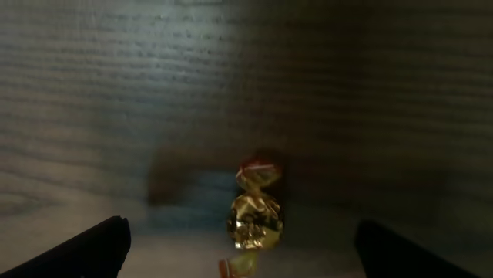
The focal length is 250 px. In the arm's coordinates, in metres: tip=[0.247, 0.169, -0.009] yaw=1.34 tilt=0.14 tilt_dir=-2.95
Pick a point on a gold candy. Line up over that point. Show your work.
Gold candy: at (254, 220)
Going straight down, the gripper lands at: (245, 219)
Offset right in the image ≈ 0.004 m
Offset up in the image ≈ 0.001 m
Image right, in the arm's axes = (cos(yaw), sin(yaw)) = (cos(1.34), sin(1.34)) = (0.229, 0.973)
Image up, in the arm's axes = (-sin(yaw), cos(yaw)) = (-0.973, 0.229)
Move = offset right × image right + offset up × image up = 0.004 × (0.229, 0.973) + 0.001 × (-0.973, 0.229) = (0.000, 0.004) m
New position = tip + move = (0.247, 0.169) + (0.000, 0.004) = (0.247, 0.173) m
Length of the move = √(0.000² + 0.004²) = 0.004 m
Lined up before moving (within 0.02 m)? 0.004 < 0.02, so yes
